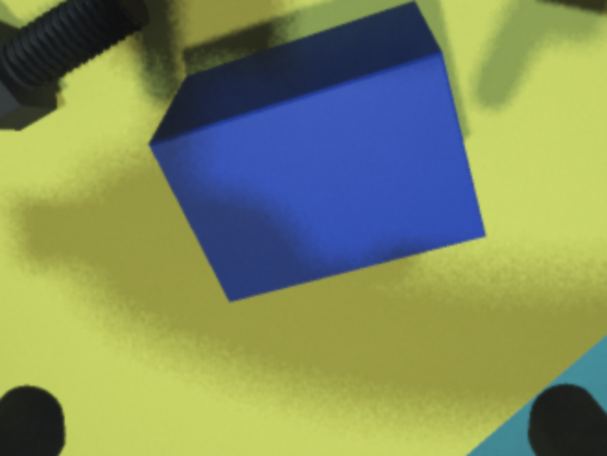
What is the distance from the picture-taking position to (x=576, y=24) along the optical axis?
21.1 cm

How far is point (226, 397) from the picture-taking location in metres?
0.315

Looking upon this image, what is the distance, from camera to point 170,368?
305 mm

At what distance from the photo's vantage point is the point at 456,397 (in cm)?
31.1

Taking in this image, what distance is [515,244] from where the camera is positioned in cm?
26.1

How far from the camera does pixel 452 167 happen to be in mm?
177

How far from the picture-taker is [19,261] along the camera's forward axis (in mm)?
273

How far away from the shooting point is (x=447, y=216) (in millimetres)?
186
